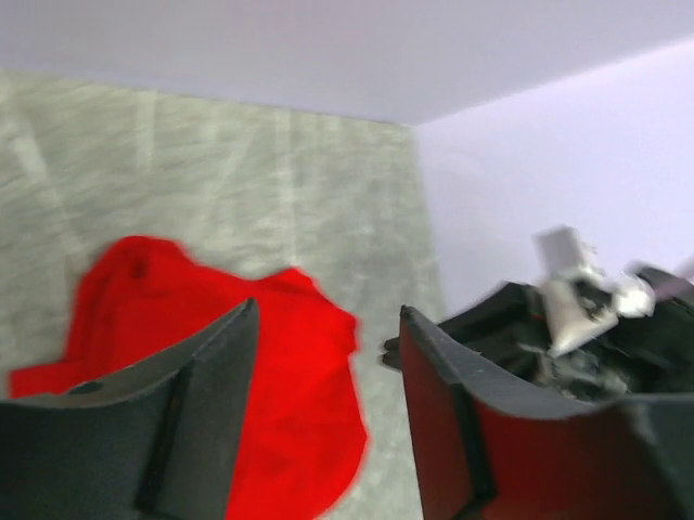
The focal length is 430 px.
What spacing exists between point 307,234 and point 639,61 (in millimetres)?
496

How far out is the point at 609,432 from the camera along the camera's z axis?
37mm

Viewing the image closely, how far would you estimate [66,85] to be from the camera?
25.3 centimetres

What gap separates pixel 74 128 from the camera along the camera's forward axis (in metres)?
0.253

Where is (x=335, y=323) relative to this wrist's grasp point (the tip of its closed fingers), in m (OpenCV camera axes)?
(-0.004, 0.043, 0.277)

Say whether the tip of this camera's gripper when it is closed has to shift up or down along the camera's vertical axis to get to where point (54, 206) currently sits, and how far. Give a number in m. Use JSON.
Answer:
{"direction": "up", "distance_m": 0.050}

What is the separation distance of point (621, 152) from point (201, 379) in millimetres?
659

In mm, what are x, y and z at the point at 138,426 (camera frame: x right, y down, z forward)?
(-32, 25, 65)

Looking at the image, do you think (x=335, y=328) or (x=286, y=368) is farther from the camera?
(x=335, y=328)

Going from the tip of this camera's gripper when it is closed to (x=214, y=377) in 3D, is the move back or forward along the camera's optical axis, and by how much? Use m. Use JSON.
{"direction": "back", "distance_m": 0.048}

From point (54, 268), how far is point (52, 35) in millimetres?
126

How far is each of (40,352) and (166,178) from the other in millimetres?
138

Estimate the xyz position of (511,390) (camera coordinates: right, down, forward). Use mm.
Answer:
(30, 23, 76)

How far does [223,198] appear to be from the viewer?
34.6 centimetres

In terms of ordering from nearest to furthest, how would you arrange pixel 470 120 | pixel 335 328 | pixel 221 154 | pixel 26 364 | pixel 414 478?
pixel 26 364 < pixel 221 154 < pixel 335 328 < pixel 414 478 < pixel 470 120

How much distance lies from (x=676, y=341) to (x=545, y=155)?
1.313ft

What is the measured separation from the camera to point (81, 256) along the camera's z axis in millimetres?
249

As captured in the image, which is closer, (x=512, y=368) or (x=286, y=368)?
(x=512, y=368)

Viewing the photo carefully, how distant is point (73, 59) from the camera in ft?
0.820

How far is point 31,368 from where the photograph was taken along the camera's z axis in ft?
0.719

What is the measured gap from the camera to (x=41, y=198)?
9.25 inches

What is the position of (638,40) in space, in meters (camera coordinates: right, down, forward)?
(0.345, -0.262, 0.496)

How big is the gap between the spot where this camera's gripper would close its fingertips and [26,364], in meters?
0.181

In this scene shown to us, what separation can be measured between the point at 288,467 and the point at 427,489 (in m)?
0.277

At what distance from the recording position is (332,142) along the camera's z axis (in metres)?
0.490

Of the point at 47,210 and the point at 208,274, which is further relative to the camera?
the point at 208,274

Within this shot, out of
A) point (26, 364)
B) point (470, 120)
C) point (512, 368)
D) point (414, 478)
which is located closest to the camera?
point (26, 364)
